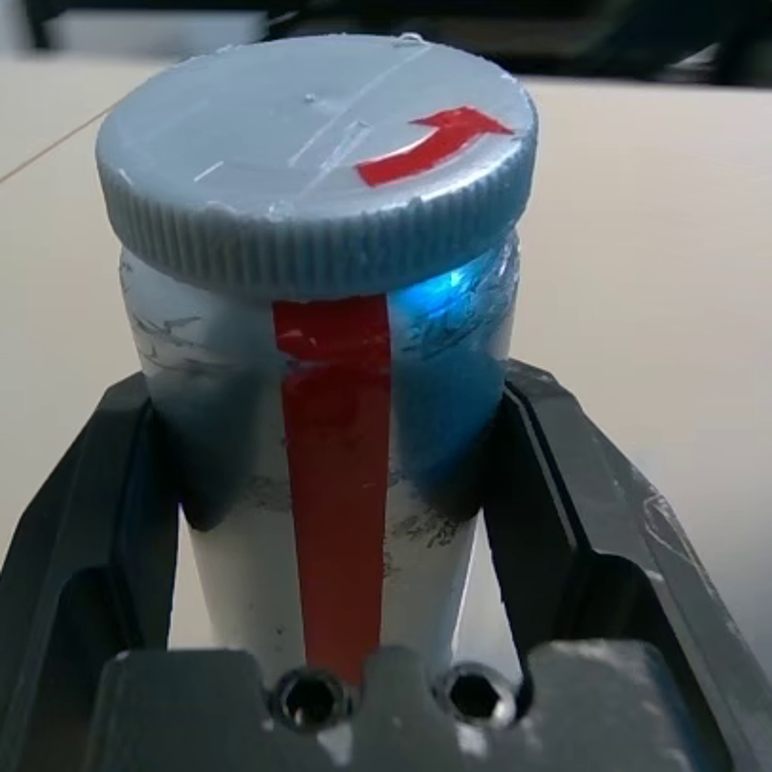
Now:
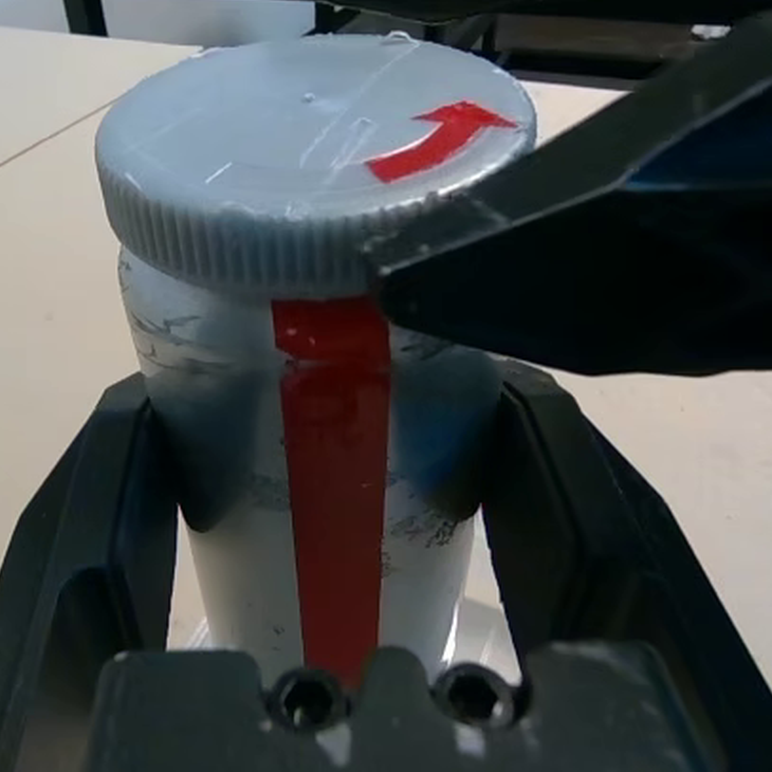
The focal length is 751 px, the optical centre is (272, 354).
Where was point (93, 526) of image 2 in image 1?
on the gripper
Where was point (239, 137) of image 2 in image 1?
moved
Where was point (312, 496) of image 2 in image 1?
on the gripper
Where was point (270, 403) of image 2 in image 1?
on the gripper
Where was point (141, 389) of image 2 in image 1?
on the gripper
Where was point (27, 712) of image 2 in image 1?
on the gripper
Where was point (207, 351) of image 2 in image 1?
on the gripper
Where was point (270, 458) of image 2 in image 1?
on the gripper
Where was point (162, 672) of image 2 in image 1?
on the gripper
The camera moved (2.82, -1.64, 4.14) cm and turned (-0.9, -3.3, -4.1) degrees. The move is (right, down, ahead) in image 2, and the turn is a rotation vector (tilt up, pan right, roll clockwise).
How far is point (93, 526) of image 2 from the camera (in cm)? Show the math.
Same point in image 1: it moves with the camera, so can't triangulate
Depth ≈ 8.2 cm
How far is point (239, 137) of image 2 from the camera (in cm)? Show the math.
Same point in image 1: it moved, so can't triangulate
Depth ≈ 7.9 cm
